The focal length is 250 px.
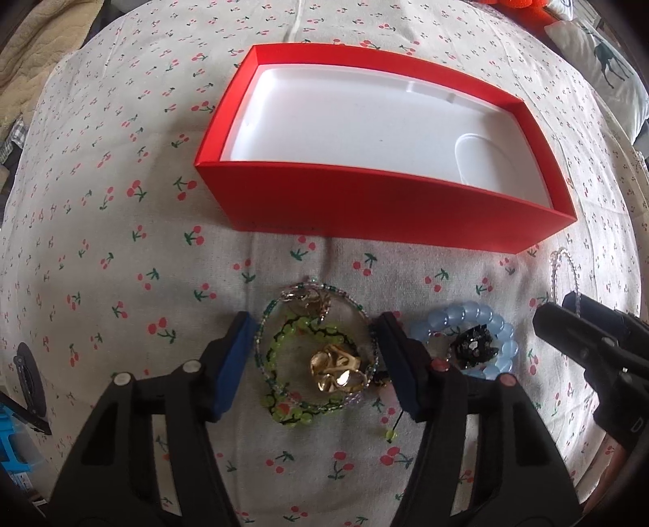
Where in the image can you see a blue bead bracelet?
[482,320]

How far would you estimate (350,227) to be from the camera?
11.2 cm

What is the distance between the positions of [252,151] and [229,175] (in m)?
0.03

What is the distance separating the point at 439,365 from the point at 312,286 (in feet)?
0.23

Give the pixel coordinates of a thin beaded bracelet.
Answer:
[267,307]

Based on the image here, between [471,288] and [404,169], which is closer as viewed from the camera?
[404,169]

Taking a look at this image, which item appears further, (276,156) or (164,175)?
(164,175)

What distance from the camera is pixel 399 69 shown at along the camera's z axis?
0.351 feet

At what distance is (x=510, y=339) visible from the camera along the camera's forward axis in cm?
10.9

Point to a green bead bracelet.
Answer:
[283, 345]

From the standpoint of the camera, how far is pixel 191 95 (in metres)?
0.15

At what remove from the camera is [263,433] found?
9.6 cm

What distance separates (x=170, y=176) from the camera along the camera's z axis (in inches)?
4.99

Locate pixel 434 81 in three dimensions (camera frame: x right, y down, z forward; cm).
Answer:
(7.2, -10.4, 10.9)

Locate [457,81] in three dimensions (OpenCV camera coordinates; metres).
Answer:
(0.087, -0.105, 0.104)

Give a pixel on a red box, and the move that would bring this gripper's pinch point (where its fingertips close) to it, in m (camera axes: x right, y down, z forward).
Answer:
[389, 202], offset (0.028, -0.054, -0.043)

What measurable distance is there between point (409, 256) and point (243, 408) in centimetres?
11.2

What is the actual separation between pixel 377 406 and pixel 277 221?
0.10 metres

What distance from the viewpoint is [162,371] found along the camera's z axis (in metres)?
0.10

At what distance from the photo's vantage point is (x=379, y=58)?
0.10 m
